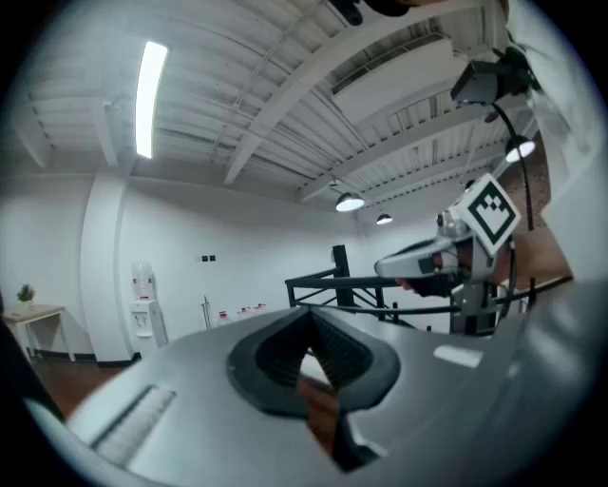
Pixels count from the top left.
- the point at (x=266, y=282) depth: 2.49 meters
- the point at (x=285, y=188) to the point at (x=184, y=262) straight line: 2.52 meters
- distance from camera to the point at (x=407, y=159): 2.51 meters
